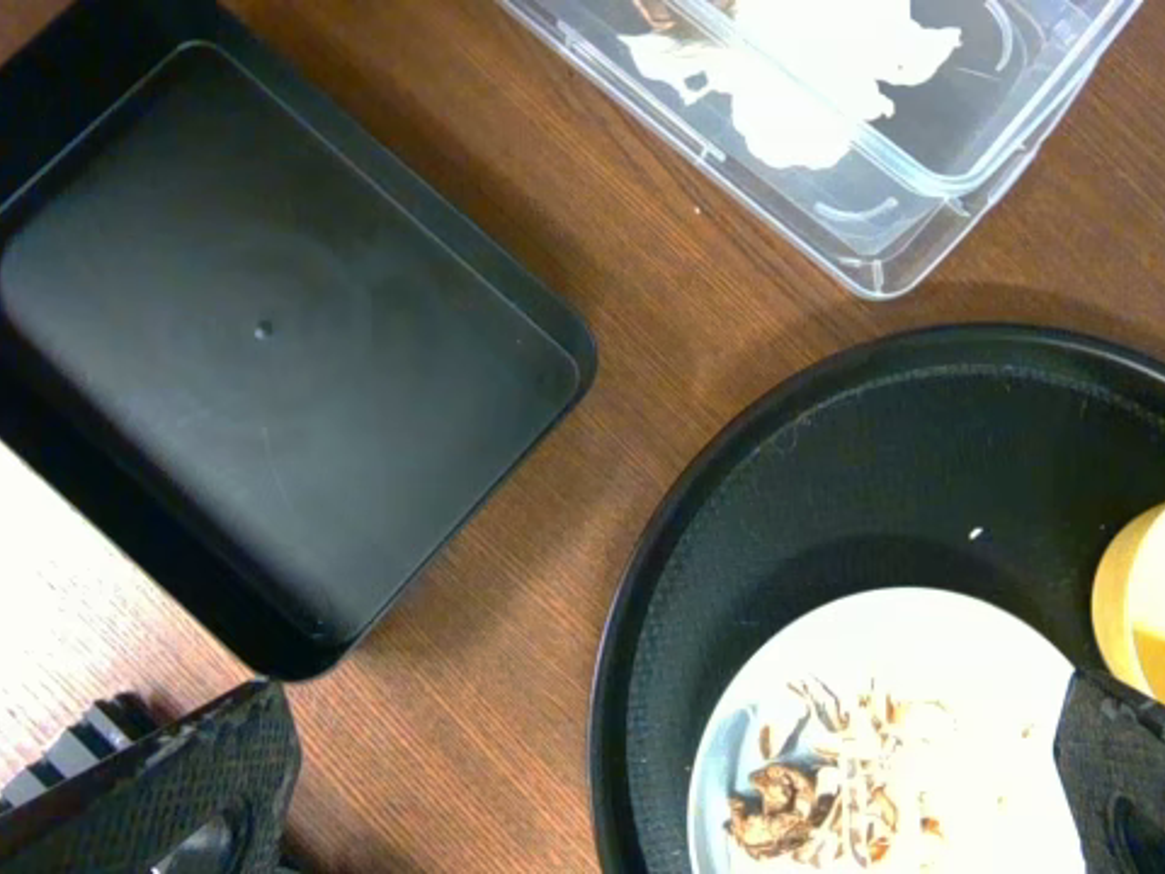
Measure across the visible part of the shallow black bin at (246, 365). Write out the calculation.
Actual span ≈ 19.4 cm
Edges: (50, 484), (368, 134)
Apparent span = sqrt((368 - 50)^2 + (484 - 134)^2) = 473 px
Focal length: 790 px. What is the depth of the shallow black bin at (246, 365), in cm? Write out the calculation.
Depth = focal length * actual span / apparent span = 790 * 19.4 / 473 = 32.4 cm
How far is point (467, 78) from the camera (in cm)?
37.6
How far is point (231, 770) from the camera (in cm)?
8.2
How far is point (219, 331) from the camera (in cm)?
34.9
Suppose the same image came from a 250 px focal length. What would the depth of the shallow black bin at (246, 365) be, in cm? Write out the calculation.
Depth = focal length * actual span / apparent span = 250 * 19.4 / 473 = 10.3 cm
